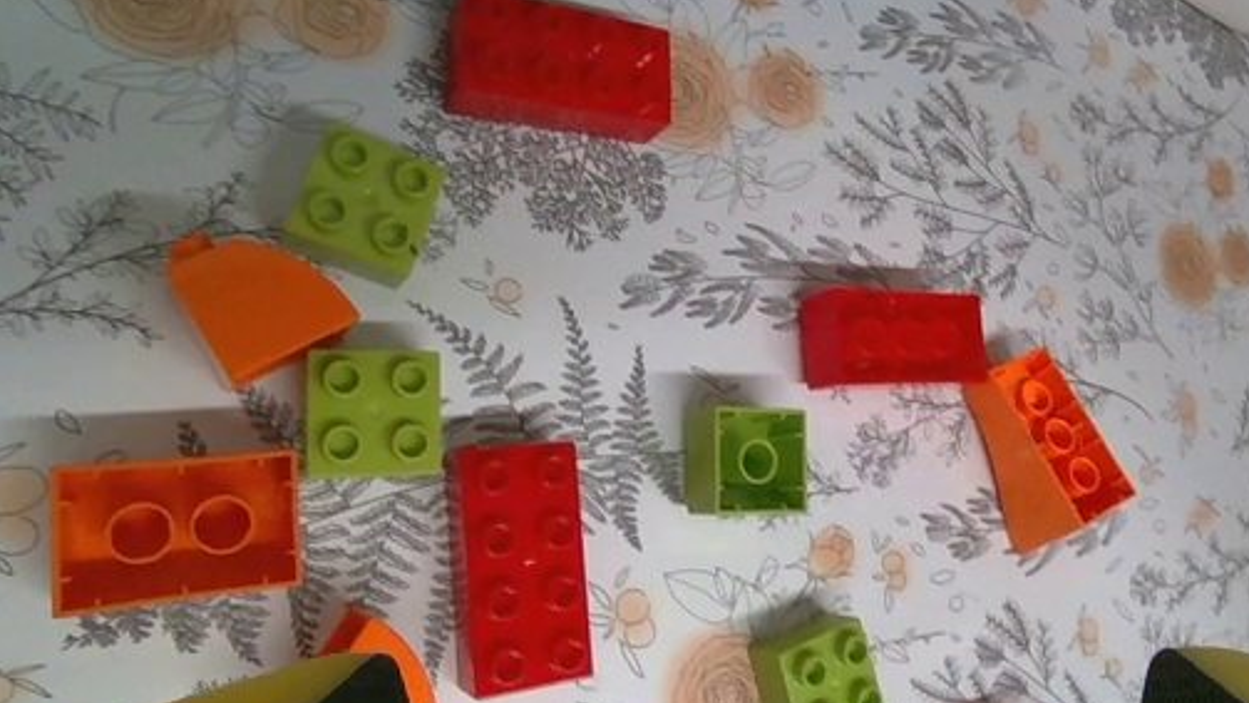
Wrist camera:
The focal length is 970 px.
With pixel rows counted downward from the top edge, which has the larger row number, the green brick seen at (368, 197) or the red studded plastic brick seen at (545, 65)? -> the green brick
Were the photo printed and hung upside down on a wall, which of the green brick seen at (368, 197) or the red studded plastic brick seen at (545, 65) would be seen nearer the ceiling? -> the green brick
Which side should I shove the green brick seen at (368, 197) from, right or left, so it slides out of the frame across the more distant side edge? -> left
